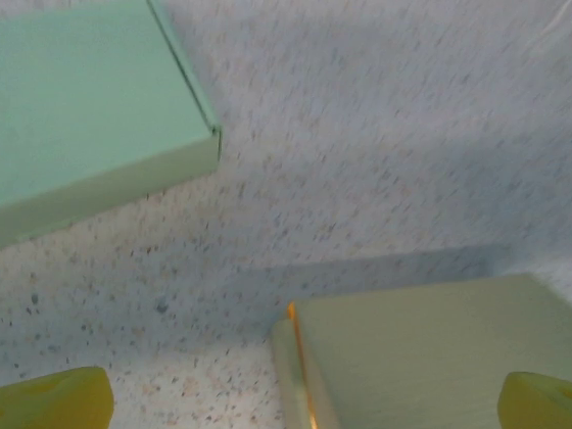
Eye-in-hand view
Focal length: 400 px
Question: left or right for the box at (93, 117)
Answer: left

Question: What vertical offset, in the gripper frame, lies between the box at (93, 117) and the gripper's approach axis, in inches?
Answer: 1.5 up

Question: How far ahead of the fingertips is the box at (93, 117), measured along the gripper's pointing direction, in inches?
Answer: 5.4

